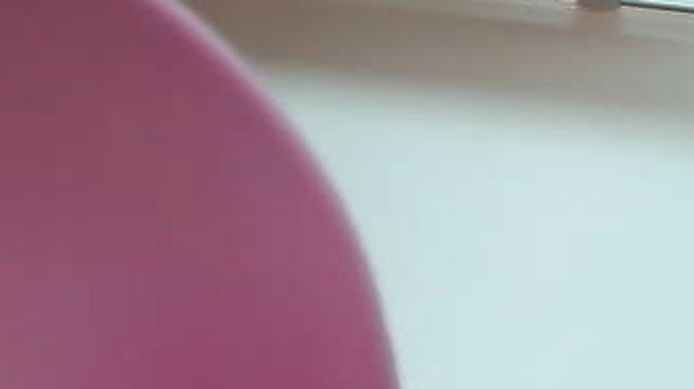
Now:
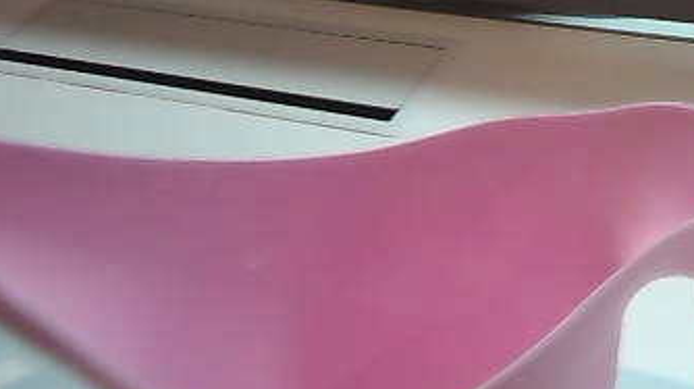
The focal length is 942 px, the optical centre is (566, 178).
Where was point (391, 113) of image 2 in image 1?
out of view
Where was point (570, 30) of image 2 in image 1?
out of view
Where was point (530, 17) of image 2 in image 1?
out of view
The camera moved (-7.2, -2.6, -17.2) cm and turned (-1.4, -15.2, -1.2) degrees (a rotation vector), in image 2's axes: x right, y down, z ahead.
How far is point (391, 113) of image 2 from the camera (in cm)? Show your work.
In image 1: out of view, so can't triangulate
Depth ≈ 66.1 cm
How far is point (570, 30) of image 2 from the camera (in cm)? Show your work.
In image 1: out of view, so can't triangulate
Depth ≈ 72.3 cm
